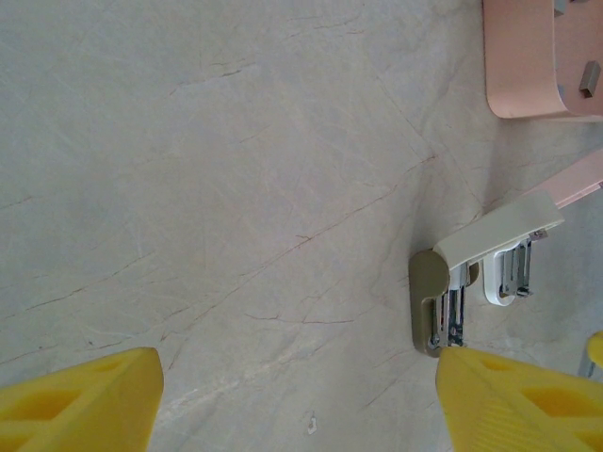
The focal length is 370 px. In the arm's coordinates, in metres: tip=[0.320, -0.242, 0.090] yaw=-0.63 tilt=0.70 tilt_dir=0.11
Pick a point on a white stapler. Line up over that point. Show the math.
White stapler: at (509, 277)
Going straight down, the gripper lands at: (209, 312)
Gap right in the picture ≈ 0.192 m
Gap up in the picture ≈ 0.000 m
Picture right, in the arm's axes = (cos(yaw), sin(yaw)) = (cos(-0.63), sin(-0.63)) = (0.808, -0.589)
Picture up, in the arm's axes = (-sin(yaw), cos(yaw)) = (0.589, 0.808)
Move = gap right × picture right + gap up × picture up = 0.192 × (0.808, -0.589) + 0.000 × (0.589, 0.808) = (0.155, -0.113) m
Target = tip + move = (0.320, -0.242) + (0.155, -0.113) = (0.475, -0.355) m
Length of the move = √(0.155² + (-0.113)²) = 0.192 m
Lined up before moving (within 0.02 m)? 0.192 ≥ 0.02, so no
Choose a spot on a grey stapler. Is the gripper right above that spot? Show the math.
Grey stapler: at (429, 297)
Going straight down, the gripper lands at: (209, 312)
Gap right in the picture ≈ 0.117 m
Gap up in the picture ≈ -0.004 m
Picture right, in the arm's axes = (cos(yaw), sin(yaw)) = (cos(-0.63), sin(-0.63)) = (0.808, -0.589)
Picture up, in the arm's axes = (-sin(yaw), cos(yaw)) = (0.589, 0.808)
Move = gap right × picture right + gap up × picture up = 0.117 × (0.808, -0.589) + (-0.004) × (0.589, 0.808) = (0.092, -0.072) m
Target = tip + move = (0.320, -0.242) + (0.092, -0.072) = (0.412, -0.314) m
Length of the move = √(0.092² + (-0.072)²) = 0.117 m
Lined up (within 0.02 m)? 0.117 ≥ 0.02, so no
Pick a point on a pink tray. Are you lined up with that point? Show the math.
Pink tray: at (518, 89)
Going straight down, the gripper lands at: (209, 312)
Gap right in the picture ≈ 0.178 m
Gap up in the picture ≈ 0.114 m
Picture right, in the arm's axes = (cos(yaw), sin(yaw)) = (cos(-0.63), sin(-0.63)) = (0.808, -0.589)
Picture up, in the arm's axes = (-sin(yaw), cos(yaw)) = (0.589, 0.808)
Move = gap right × picture right + gap up × picture up = 0.178 × (0.808, -0.589) + 0.114 × (0.589, 0.808) = (0.211, -0.013) m
Target = tip + move = (0.320, -0.242) + (0.211, -0.013) = (0.531, -0.255) m
Length of the move = √(0.211² + (-0.013)²) = 0.211 m
Lined up (within 0.02 m)? 0.211 ≥ 0.02, so no
